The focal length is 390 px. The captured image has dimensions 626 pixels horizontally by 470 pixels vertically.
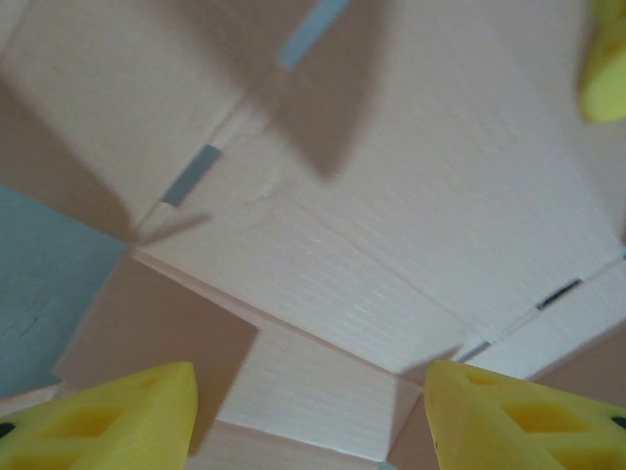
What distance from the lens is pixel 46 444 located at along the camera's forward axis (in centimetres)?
5.8

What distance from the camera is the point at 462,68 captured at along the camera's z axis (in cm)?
9.6

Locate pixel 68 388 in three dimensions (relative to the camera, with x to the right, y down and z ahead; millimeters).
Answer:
(-63, 40, 101)

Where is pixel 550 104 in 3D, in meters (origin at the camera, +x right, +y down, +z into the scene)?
(0.069, -0.037, 0.107)

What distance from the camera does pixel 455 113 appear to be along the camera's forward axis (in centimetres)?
10.3

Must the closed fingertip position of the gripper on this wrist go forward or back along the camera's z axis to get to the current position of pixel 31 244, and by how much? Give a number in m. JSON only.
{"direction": "forward", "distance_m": 0.055}

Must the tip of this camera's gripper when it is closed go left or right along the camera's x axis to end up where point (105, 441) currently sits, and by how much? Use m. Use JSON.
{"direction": "left", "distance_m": 0.032}

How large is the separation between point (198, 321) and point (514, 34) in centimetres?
11.0

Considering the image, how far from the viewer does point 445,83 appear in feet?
0.32

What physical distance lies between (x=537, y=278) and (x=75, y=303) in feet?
0.61

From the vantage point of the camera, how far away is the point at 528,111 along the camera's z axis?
0.11 m

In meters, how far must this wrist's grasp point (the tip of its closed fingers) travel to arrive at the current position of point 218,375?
0.03

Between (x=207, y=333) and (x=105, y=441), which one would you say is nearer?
(x=105, y=441)

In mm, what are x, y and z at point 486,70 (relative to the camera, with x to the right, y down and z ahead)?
(46, -42, 97)

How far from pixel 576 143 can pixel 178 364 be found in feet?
0.43

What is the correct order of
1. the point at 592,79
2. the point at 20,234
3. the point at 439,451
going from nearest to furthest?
the point at 439,451 < the point at 592,79 < the point at 20,234

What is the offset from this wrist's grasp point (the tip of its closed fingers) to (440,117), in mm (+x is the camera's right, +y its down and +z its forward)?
(35, -67, 10)

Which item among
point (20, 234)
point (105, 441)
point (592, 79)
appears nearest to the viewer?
point (105, 441)

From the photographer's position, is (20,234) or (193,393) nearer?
(193,393)

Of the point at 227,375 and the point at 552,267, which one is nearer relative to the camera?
the point at 227,375

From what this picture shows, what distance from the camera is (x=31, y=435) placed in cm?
6.0

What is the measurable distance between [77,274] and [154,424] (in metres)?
0.11

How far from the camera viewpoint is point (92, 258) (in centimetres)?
15.9

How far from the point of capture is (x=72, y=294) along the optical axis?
15.1 centimetres

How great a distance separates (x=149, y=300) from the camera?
101 mm

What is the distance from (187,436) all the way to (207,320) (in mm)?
28

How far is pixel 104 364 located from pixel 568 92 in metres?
0.15
